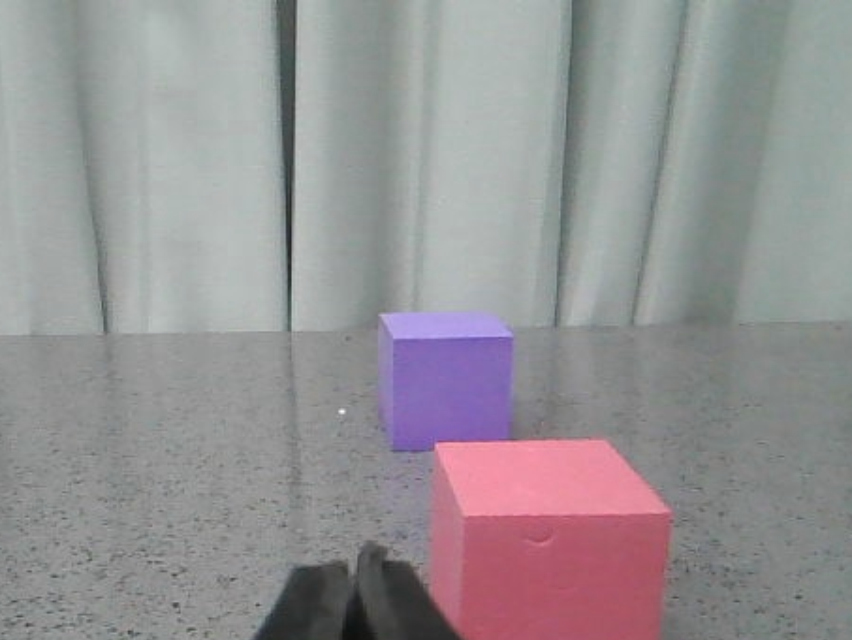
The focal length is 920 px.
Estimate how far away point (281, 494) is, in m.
0.42
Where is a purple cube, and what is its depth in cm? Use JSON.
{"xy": [446, 381], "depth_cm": 46.5}
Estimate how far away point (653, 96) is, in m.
0.68
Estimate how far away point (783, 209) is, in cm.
72.2
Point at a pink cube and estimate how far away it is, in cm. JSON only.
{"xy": [550, 565], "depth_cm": 26.3}
